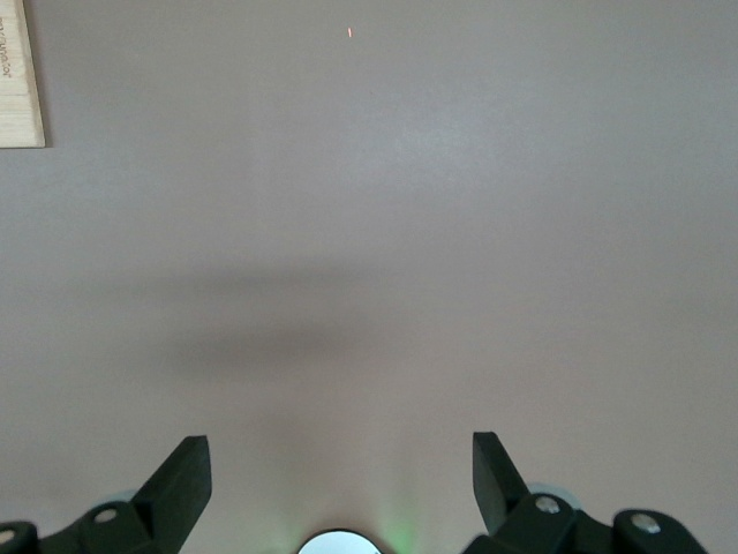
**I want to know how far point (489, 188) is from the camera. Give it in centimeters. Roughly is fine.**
62 cm.

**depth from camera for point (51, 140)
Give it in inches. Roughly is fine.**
24 in.

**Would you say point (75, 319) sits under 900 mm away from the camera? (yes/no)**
Yes.

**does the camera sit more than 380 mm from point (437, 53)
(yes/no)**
Yes.

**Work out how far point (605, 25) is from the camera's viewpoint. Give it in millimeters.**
581 mm.

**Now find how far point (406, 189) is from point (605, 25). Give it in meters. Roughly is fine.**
0.34 m.

